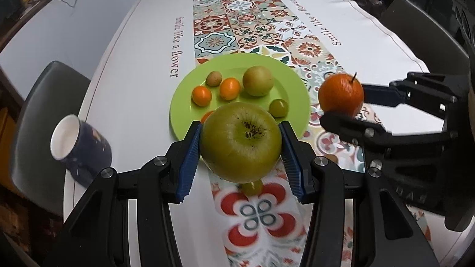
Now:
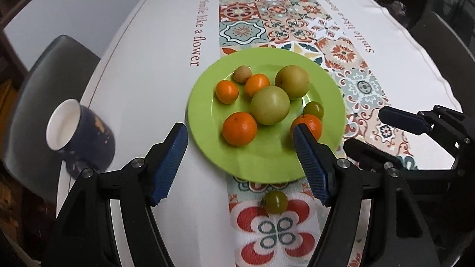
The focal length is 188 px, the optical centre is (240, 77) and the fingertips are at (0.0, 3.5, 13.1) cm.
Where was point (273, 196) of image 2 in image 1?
[249, 181]
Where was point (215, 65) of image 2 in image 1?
[191, 74]
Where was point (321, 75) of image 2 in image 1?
[286, 72]
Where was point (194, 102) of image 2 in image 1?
[175, 108]
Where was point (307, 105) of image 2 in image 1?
[272, 102]
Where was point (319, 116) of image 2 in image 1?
[284, 112]
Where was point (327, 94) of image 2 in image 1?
[292, 88]
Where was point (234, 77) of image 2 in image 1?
[207, 82]
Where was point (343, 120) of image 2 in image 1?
[308, 109]
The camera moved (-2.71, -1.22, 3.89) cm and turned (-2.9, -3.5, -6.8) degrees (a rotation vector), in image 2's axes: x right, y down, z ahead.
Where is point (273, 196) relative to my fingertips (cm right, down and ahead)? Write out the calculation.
Match in image 1: (249, 181)
Lens distortion: too large to triangulate
Depth ≈ 16.6 cm
Right of the camera ≈ 3.4 cm
Down from the camera ≈ 12.3 cm
Offset = (right, down, depth) − fingertips = (3.4, 12.3, 16.6) − (0.0, 3.5, 13.1) = (3.4, 8.8, 3.5) cm
Between the fingers? no
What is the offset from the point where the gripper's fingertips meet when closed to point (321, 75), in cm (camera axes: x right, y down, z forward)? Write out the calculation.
Match in image 1: (286, 72)
Lens distortion: too large to triangulate
Depth ≈ 27.9 cm
Right of the camera ≈ 12.9 cm
Down from the camera ≈ -0.3 cm
Offset = (right, down, depth) − fingertips = (12.9, -0.3, 27.9) − (0.0, 3.5, 13.1) = (12.9, -3.8, 14.8) cm
Between the fingers? no
